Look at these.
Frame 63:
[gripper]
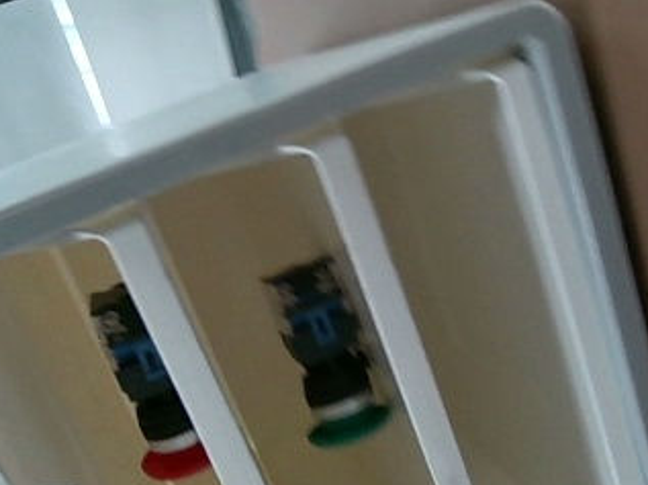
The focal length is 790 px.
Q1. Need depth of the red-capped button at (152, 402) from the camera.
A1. 31.5cm

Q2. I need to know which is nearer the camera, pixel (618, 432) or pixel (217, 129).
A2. pixel (217, 129)

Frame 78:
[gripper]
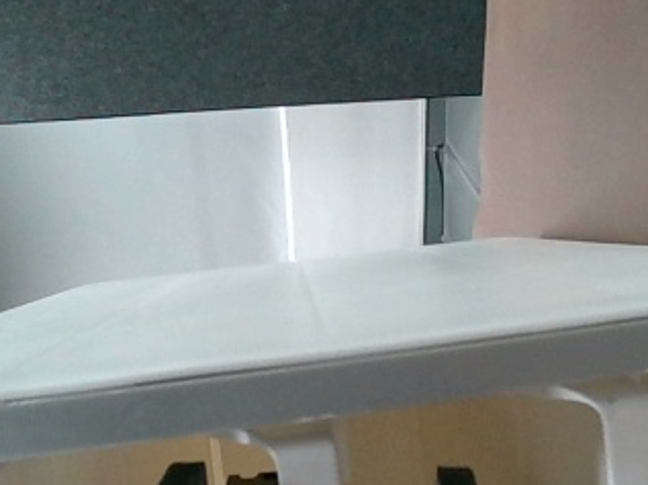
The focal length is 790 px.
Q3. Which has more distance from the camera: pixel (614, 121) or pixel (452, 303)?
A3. pixel (614, 121)

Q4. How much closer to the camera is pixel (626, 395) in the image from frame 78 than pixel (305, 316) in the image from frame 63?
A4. 17.4cm

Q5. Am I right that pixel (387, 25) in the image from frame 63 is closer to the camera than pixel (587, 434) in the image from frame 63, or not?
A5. no

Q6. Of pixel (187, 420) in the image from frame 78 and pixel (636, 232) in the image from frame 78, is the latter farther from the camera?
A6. yes

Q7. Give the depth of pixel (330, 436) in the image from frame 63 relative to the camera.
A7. 34.1cm

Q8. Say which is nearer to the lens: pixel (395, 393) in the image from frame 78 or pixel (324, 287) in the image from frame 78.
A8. pixel (395, 393) in the image from frame 78

